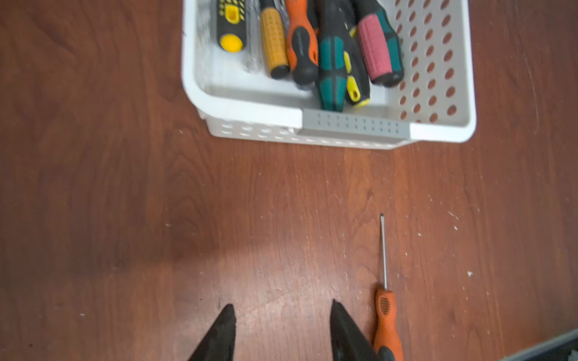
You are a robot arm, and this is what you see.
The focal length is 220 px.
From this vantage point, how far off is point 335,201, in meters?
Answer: 0.222 m
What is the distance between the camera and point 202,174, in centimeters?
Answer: 18.7 cm
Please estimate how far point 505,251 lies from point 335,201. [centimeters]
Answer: 25.5 cm
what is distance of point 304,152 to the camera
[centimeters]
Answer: 21.8 cm
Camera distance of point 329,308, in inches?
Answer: 8.2 in
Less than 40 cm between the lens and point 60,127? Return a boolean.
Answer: true
